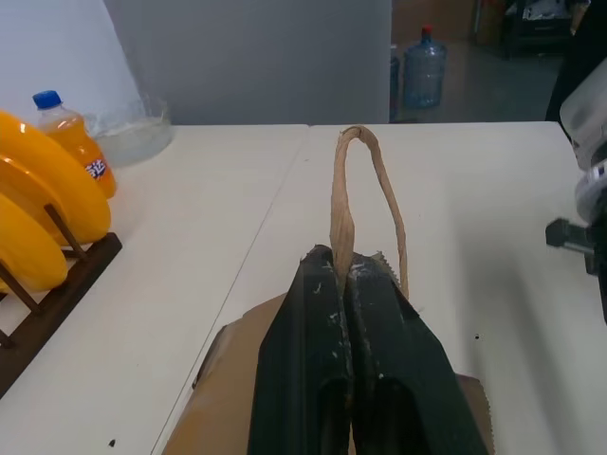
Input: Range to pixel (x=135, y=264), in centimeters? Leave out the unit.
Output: 42.2
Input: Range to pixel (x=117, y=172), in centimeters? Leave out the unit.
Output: 60.1
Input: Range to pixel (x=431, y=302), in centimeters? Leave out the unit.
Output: 32.9
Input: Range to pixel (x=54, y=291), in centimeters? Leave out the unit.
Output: 37.6
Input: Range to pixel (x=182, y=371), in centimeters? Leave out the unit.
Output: 31.2
